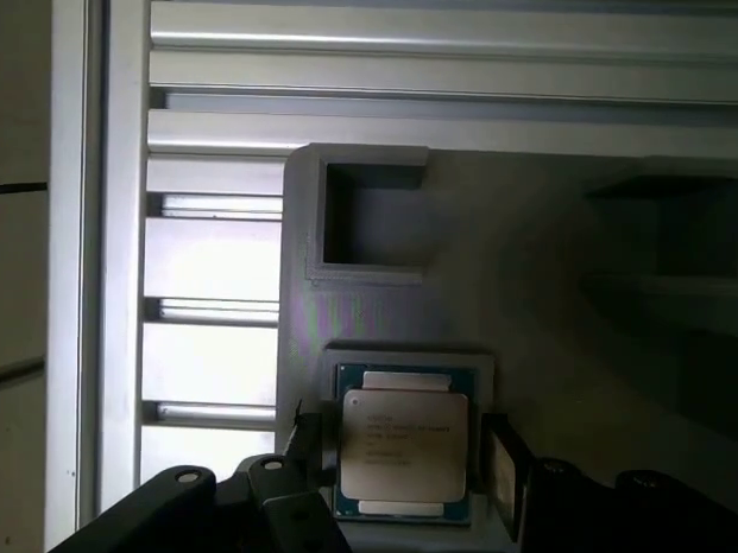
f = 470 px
the cpu at (403, 440) distance from viewpoint (metres)	0.157
measured depth of the spot at pixel (351, 495) (metres)	0.158
front-most of the spot at pixel (133, 33), the spot at pixel (698, 249)	spot at pixel (698, 249)
